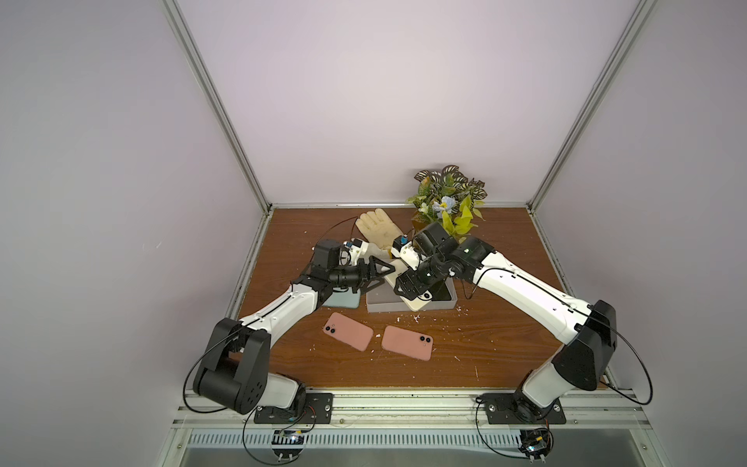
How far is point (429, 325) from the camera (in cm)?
90.1
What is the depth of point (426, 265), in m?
0.657
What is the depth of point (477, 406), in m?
0.743
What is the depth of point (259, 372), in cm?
44.6
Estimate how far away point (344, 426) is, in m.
0.733
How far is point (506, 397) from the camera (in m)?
0.763
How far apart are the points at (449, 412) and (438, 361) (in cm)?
12.7
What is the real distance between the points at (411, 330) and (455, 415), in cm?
24.4
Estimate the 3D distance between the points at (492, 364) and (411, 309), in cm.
32.7
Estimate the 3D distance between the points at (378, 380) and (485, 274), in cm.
49.2
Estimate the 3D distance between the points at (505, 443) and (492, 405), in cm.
8.2
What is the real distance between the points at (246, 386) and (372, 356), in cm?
48.2
